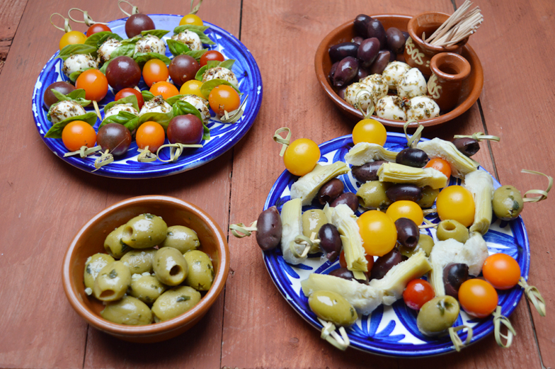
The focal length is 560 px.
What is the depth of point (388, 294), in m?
0.34
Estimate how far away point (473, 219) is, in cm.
36.7
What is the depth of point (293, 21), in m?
0.55
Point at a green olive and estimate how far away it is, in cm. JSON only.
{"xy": [127, 311], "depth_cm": 32.3}
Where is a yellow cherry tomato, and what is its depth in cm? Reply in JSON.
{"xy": [377, 232], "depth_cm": 33.9}
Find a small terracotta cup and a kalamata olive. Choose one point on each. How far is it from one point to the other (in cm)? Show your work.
Small terracotta cup: at (424, 49), depth: about 45.4 cm
Kalamata olive: at (269, 229), depth: about 34.9 cm
Gap in the image plane: about 18.6 cm
Depth gap = 45.4 - 34.9 = 10.5 cm
Distance = sqrt(gap in the image plane^2 + depth gap^2) = sqrt(18.6^2 + 10.5^2) = 21.4 cm
